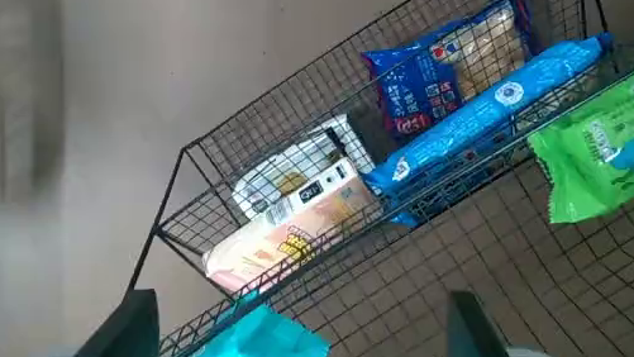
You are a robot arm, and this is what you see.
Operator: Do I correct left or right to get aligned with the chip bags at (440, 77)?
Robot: Going by the photo, right.
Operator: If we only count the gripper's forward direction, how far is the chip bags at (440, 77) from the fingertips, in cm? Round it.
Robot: Looks like 40 cm.
